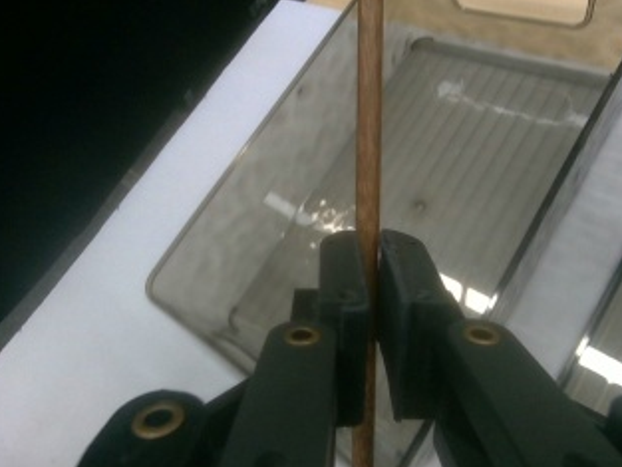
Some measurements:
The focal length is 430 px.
[request] 10 cm: is the point at (x=263, y=277) farther than that from the camera?
[reply] yes
[request] Would you say the point at (x=94, y=358) or the point at (x=513, y=205) is farther from the camera?
[reply] Looks like the point at (x=94, y=358).
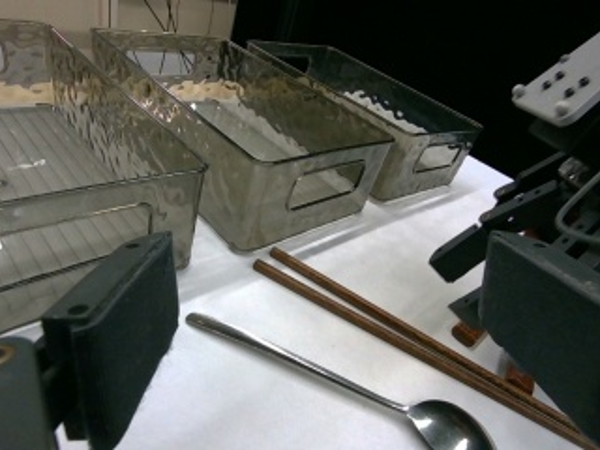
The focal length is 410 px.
[request] 90 cm: is the point at (x=51, y=77) farther than that from the camera?
[reply] no
[request] Would you say the point at (x=19, y=237) or the point at (x=563, y=128) is farther from the camera?
[reply] Looks like the point at (x=19, y=237).
